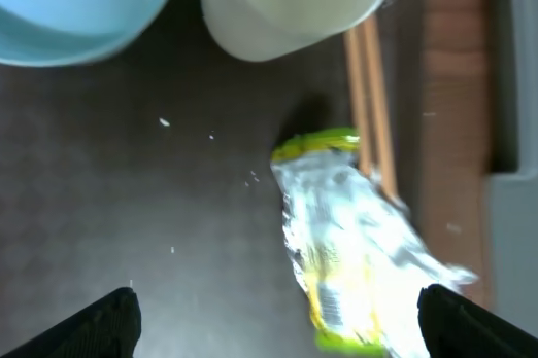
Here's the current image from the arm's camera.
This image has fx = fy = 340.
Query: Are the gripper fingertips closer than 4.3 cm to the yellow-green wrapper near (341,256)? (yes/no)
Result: no
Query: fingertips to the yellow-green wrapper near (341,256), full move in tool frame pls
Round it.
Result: right: 4 cm, then down: 5 cm, then forward: 8 cm
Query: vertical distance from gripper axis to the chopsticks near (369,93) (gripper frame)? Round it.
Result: up: 3 cm
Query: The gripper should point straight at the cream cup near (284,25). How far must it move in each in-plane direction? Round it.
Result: right: 0 cm, then up: 7 cm
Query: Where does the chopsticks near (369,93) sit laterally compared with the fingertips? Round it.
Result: right: 6 cm
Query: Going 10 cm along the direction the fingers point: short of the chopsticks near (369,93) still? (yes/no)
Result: yes
